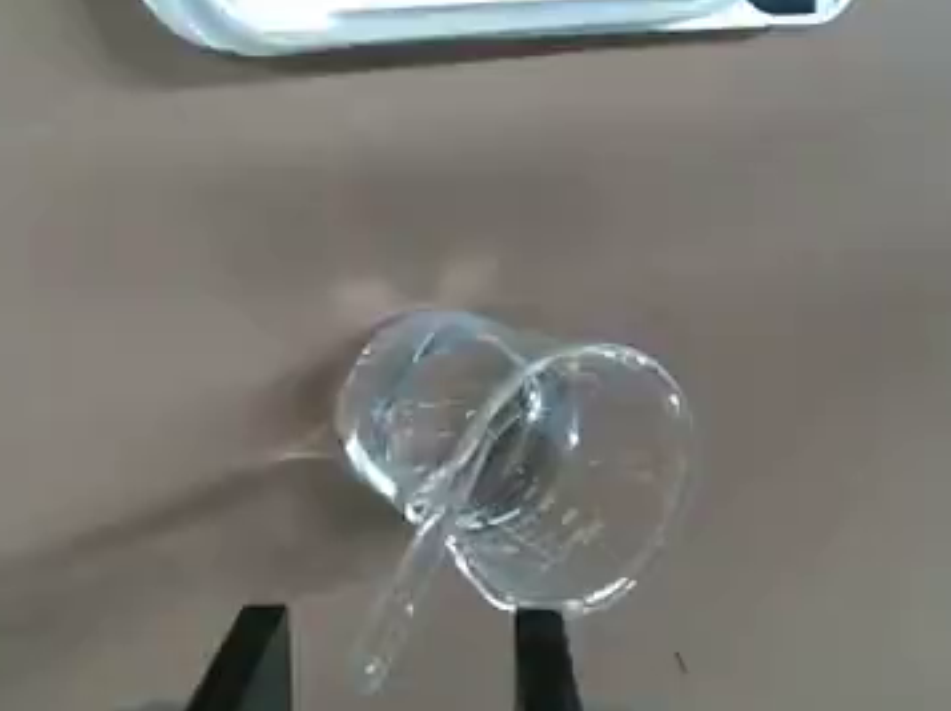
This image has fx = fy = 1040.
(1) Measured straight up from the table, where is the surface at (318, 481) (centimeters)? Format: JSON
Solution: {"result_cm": 0.0}
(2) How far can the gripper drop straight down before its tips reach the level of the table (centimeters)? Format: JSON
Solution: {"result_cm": 10.7}
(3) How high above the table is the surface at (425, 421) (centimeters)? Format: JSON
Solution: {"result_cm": 2.0}
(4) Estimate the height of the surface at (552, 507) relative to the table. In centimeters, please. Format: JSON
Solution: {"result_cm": 3.9}
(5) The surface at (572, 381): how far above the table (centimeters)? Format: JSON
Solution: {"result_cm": 3.2}
